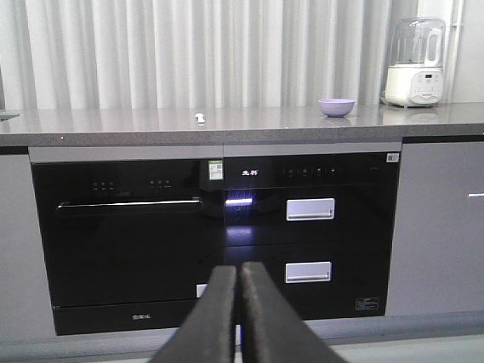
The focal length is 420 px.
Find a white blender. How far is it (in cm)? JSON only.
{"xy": [413, 76], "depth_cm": 172.5}
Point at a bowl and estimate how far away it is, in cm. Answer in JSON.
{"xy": [333, 106], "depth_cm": 149.9}
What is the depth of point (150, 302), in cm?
144.9
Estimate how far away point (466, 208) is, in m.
1.463
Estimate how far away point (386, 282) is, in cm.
152.8
